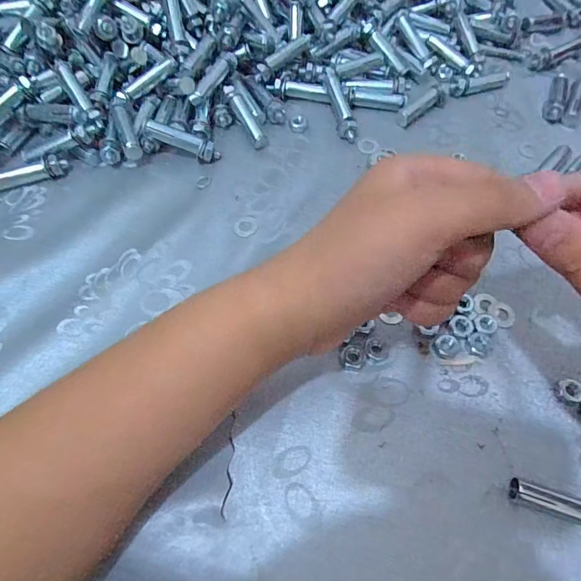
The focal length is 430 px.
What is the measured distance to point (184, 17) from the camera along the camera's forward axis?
1.080 ft

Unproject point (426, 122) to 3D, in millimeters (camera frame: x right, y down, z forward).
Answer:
(109, -134, 345)

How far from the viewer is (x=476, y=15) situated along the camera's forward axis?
0.38 m

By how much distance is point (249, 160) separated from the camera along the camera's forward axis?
1.038 feet

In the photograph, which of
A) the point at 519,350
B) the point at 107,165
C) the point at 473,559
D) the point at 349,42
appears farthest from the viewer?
the point at 349,42

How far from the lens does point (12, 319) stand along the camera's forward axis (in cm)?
25.0

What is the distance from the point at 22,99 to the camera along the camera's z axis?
0.30 m

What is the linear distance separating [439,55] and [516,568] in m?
0.37

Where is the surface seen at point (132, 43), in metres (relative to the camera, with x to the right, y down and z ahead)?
(-0.119, -0.186, 0.325)

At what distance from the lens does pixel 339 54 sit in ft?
1.19

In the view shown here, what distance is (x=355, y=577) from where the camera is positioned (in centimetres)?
20.0

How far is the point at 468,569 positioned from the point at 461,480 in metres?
0.04

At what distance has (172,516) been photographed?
202 millimetres

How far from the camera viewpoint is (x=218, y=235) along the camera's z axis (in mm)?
283

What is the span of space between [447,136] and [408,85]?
5.1 centimetres

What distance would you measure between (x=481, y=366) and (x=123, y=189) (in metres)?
0.26

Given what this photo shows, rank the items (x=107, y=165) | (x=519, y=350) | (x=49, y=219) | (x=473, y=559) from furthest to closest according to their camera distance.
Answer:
(x=107, y=165) > (x=49, y=219) > (x=519, y=350) > (x=473, y=559)

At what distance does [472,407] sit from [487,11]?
35.3 cm

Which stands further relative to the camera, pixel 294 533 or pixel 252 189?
pixel 252 189

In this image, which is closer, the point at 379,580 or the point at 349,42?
the point at 379,580

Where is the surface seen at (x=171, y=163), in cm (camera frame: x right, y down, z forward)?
(-8.7, -9.2, 31.3)

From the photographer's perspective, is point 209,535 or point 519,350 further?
point 519,350

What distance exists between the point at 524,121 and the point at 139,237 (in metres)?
0.31
